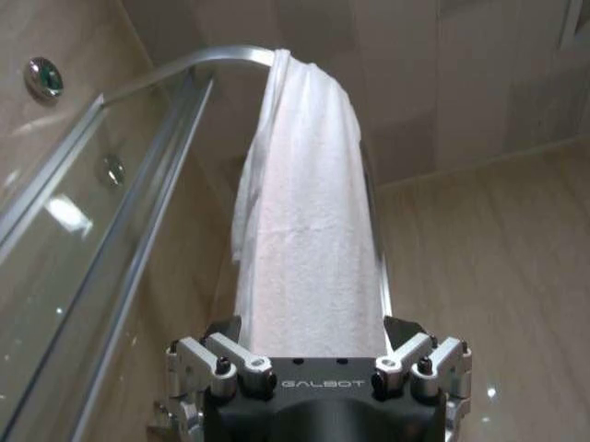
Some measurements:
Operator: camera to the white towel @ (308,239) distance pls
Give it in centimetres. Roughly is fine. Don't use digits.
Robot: Fifty-four centimetres.
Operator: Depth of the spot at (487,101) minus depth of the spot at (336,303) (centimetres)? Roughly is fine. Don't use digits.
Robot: Eighty-six centimetres.
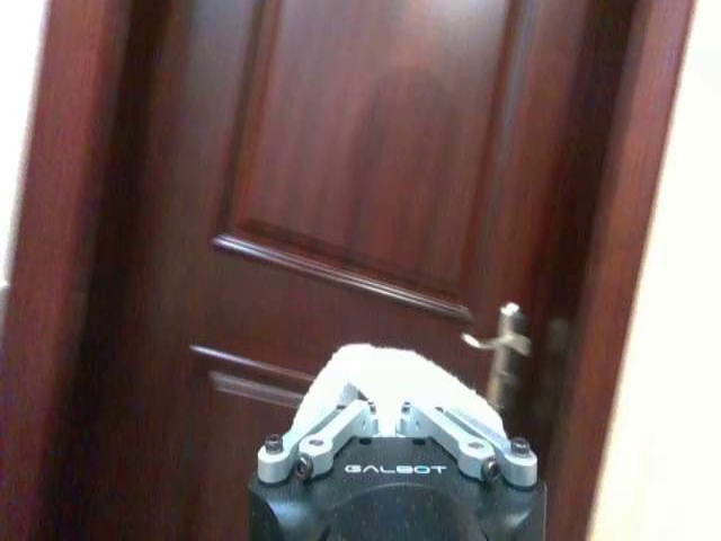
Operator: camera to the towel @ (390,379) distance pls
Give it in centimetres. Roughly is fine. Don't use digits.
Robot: Seventeen centimetres.
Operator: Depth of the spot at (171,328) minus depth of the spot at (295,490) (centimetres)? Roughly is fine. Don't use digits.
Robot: Forty-three centimetres.
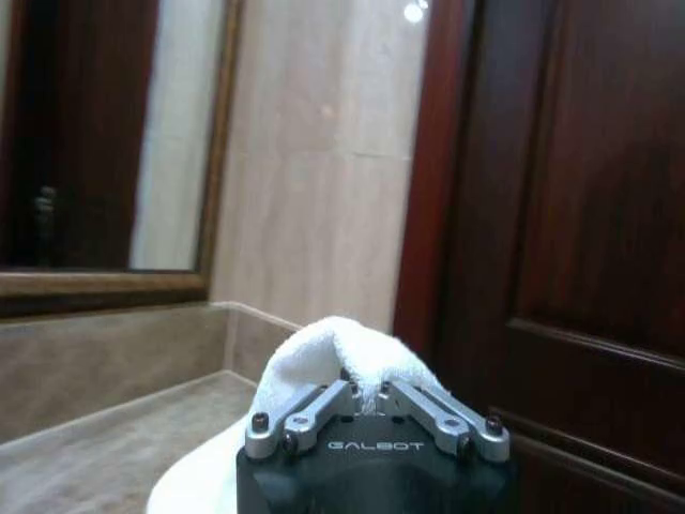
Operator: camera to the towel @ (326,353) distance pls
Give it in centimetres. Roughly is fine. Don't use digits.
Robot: Nineteen centimetres.
